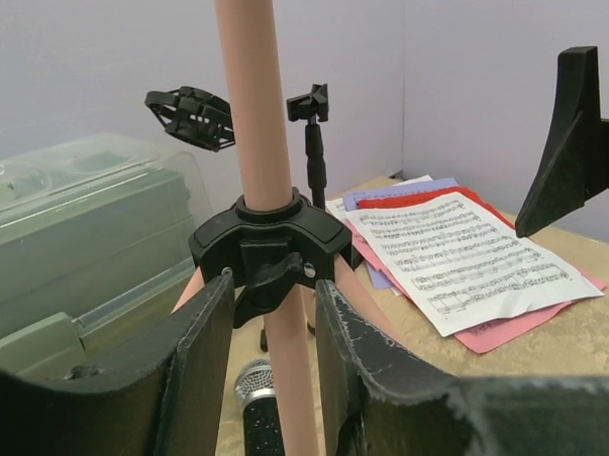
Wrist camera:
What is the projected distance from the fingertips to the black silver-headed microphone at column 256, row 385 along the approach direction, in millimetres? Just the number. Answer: 59
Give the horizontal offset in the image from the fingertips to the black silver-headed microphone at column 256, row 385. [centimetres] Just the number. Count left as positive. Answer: 2.6
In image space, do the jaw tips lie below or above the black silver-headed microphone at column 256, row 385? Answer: above
